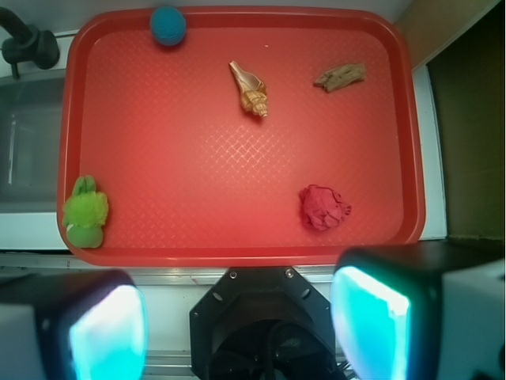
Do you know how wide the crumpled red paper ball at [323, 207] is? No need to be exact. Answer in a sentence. For the crumpled red paper ball at [323, 207], the width is 53 millimeters.
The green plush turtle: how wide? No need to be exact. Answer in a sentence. In reality, the green plush turtle is 45 millimeters wide.
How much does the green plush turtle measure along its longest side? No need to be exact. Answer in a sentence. The longest side of the green plush turtle is approximately 74 millimeters.
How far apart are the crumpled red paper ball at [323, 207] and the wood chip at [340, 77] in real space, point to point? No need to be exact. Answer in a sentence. The distance separating the crumpled red paper ball at [323, 207] and the wood chip is roughly 154 millimeters.
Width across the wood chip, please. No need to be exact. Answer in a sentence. The wood chip measures 23 millimeters across.
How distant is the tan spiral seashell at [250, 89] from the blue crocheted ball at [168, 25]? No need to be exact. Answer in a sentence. The segment joining the blue crocheted ball at [168, 25] and the tan spiral seashell has a length of 112 millimeters.
